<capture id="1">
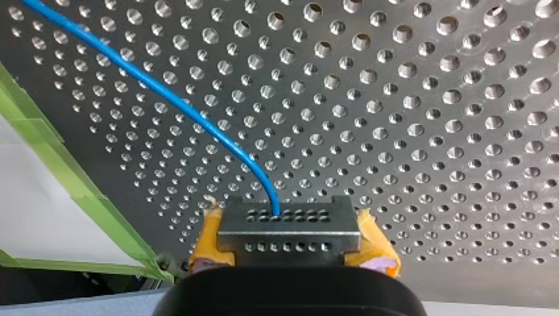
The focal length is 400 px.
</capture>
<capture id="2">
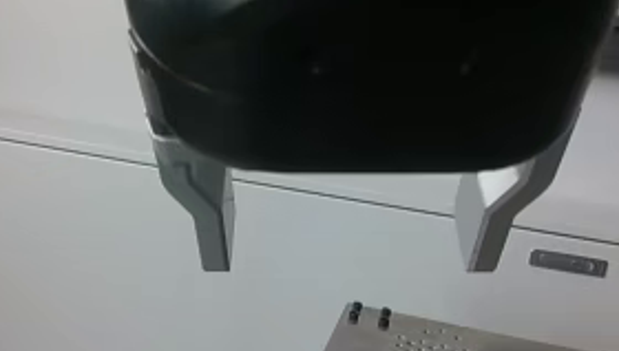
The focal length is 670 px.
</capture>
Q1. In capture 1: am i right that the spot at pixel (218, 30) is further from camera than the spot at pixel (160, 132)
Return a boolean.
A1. False

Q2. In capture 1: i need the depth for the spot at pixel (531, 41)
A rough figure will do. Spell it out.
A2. One hundred eighty-two millimetres.

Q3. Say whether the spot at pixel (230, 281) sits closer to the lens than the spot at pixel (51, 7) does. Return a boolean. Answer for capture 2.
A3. True

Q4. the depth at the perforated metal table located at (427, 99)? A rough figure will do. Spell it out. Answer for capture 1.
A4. Two hundred sixteen millimetres.

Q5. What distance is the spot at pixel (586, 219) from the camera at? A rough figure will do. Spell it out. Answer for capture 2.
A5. One thousand one hundred thirty-four millimetres.

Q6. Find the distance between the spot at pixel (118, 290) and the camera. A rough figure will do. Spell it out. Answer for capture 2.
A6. One thousand two hundred fifty-one millimetres.

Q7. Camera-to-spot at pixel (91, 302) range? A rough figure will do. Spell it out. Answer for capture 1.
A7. Four hundred ninety-one millimetres.

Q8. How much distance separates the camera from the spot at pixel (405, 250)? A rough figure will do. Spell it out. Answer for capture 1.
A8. Three hundred nineteen millimetres.

